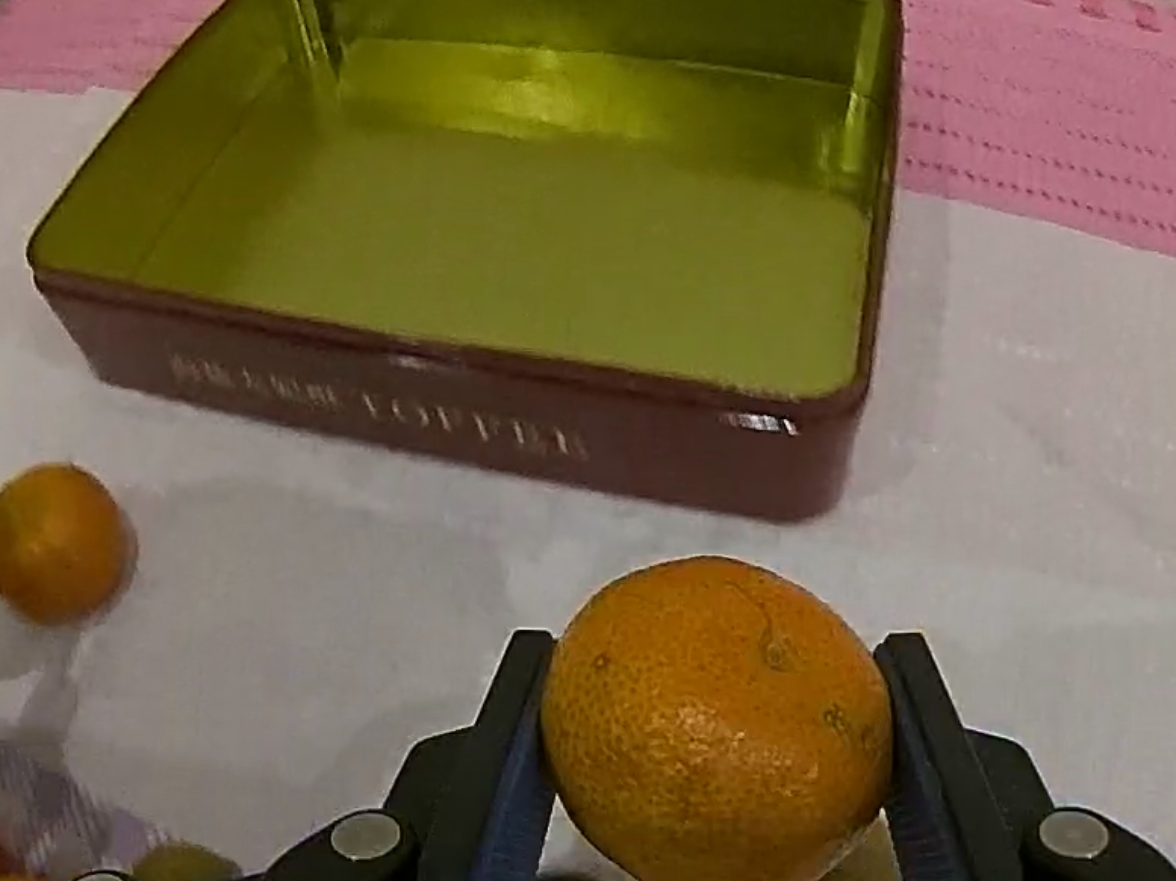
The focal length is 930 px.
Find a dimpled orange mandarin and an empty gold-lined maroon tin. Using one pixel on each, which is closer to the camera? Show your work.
Dimpled orange mandarin: at (719, 725), depth ≈ 8.8 cm
Empty gold-lined maroon tin: at (482, 180), depth ≈ 28.7 cm
Compare the depths: 8.8 < 28.7
Closer to the camera: dimpled orange mandarin
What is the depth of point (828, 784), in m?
0.088
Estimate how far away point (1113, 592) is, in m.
0.217
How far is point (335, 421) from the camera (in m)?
0.223
